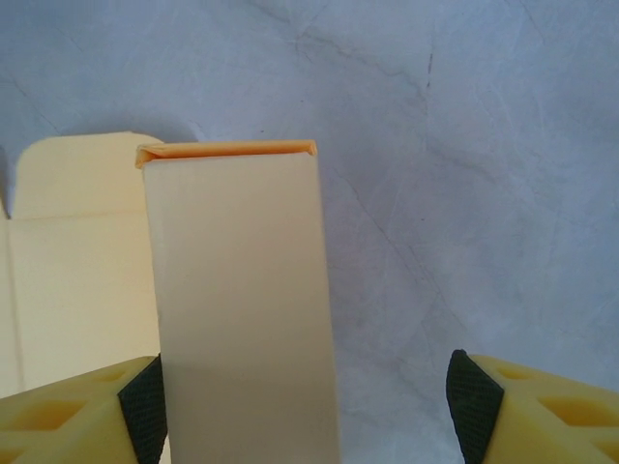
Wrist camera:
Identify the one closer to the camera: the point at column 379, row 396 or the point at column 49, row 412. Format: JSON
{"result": "point at column 49, row 412"}
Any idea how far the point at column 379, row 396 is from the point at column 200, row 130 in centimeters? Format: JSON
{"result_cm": 16.3}
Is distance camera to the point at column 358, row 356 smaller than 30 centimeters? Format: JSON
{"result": true}
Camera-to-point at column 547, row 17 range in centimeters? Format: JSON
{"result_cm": 19.5}
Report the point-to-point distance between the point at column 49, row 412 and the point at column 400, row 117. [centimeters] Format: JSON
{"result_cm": 18.1}
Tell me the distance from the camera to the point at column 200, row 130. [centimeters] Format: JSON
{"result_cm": 18.7}
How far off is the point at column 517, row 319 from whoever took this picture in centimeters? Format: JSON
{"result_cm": 19.9}
